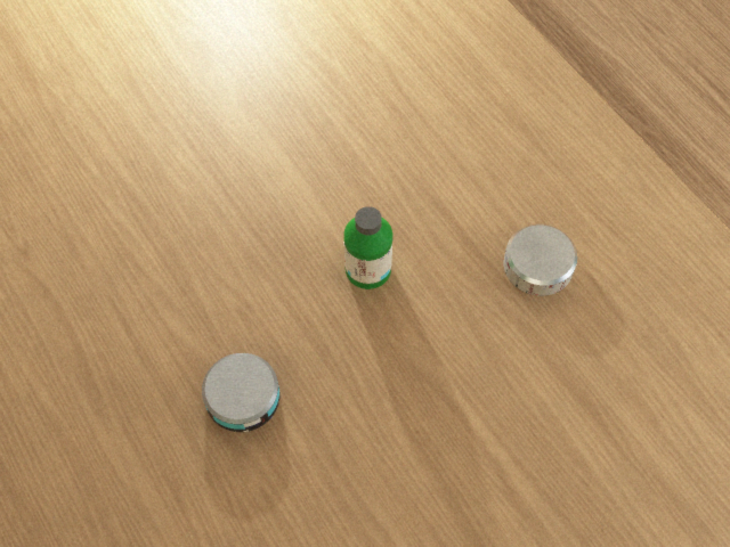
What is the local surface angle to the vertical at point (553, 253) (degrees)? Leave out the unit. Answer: 90
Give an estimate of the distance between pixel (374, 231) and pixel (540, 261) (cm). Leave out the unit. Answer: 21.0
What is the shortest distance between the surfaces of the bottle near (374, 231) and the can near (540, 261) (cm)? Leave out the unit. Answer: 13.7
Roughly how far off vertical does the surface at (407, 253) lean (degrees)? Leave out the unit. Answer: 90
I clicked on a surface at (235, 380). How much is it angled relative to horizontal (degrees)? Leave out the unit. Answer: 0
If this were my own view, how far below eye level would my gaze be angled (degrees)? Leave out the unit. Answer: 61
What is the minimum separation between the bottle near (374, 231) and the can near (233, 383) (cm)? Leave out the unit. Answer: 15.0
